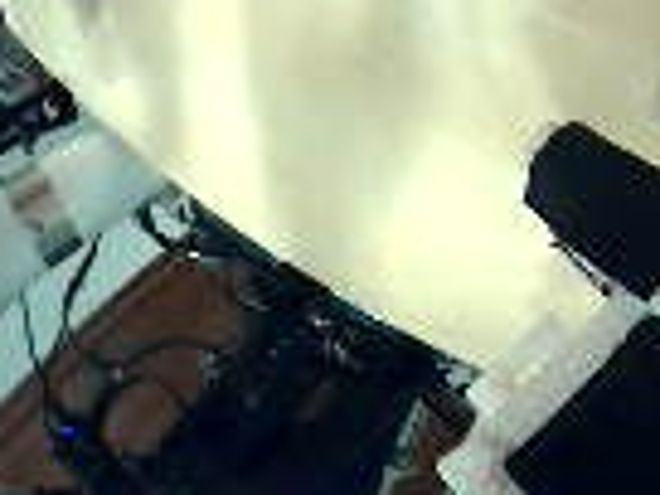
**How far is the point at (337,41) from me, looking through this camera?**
4.9 inches

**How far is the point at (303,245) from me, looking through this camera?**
9.3 inches

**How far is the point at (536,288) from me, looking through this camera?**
5.9 inches

